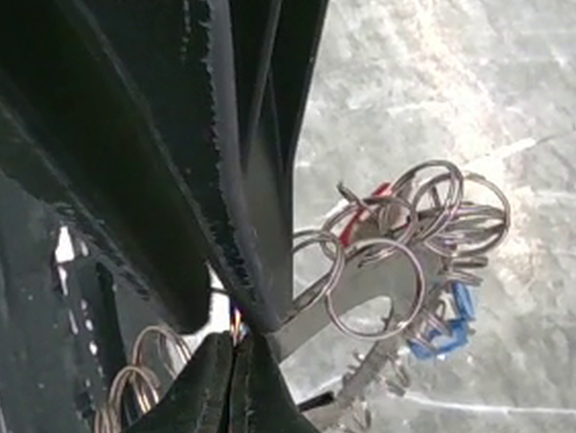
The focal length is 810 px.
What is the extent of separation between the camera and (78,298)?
1.450 ft

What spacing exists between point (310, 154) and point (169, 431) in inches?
13.56

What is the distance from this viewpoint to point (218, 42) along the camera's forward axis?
3.69 inches

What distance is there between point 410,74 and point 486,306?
0.129 meters

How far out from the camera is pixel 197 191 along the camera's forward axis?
11.4 centimetres

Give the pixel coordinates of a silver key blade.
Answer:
(318, 315)

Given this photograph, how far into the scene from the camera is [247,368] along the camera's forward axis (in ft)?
0.403

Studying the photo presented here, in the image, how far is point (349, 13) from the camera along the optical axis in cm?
44.9

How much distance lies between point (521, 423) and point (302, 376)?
108 millimetres

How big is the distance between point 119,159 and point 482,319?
0.304 metres

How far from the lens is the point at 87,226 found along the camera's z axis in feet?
0.399

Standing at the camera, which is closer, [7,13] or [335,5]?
[7,13]

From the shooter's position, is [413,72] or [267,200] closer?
[267,200]

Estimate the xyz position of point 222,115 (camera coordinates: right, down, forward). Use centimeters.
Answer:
(-0.8, -1.3, 10.3)

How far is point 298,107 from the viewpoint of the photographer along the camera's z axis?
5.57 inches

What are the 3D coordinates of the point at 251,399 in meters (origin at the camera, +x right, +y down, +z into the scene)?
(-0.005, 0.025, 0.107)

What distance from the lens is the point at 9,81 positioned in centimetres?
10.0

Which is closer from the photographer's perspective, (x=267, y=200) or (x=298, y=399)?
(x=267, y=200)
